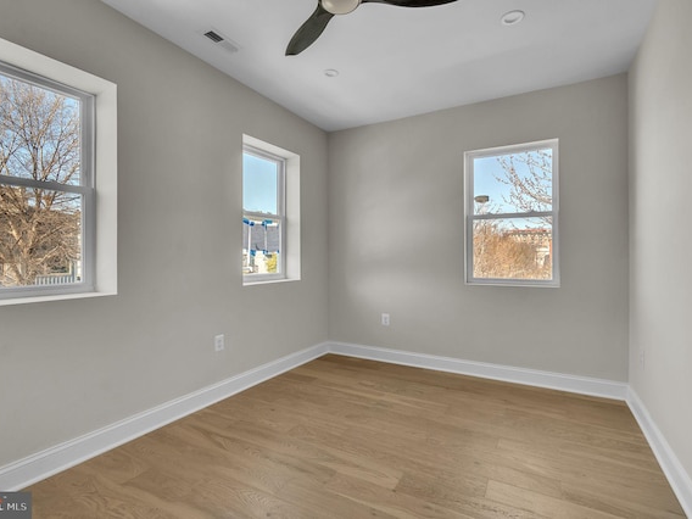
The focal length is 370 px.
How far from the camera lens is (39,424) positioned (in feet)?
5.98

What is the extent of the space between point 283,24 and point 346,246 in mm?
2337

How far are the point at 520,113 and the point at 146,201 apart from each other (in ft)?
10.2

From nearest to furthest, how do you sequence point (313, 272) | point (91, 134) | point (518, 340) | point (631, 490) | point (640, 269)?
point (631, 490), point (91, 134), point (640, 269), point (518, 340), point (313, 272)

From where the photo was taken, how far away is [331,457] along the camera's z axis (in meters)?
2.06

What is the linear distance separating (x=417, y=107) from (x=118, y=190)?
2.69 metres

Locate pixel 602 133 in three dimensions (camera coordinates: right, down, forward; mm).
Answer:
(2043, -1006, 2974)

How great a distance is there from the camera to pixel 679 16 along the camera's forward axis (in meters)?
1.82

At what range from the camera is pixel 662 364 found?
2120 millimetres

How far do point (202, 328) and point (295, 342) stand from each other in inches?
47.7

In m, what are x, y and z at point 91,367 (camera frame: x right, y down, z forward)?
(-1.44, 0.61, 2.04)

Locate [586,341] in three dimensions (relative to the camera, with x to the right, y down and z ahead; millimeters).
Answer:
(1976, 676, 3062)

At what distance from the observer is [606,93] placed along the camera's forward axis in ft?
9.74

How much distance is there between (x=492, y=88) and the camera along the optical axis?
3154 mm

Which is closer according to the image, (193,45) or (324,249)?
(193,45)

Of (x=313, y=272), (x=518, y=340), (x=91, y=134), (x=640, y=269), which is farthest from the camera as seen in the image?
(x=313, y=272)

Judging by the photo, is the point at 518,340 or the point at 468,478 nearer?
the point at 468,478

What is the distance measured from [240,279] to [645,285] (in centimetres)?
293

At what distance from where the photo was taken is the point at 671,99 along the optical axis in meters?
1.94

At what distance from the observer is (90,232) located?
2167 mm

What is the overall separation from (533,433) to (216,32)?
327 cm

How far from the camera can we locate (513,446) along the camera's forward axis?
2.19m

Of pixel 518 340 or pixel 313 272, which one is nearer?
pixel 518 340
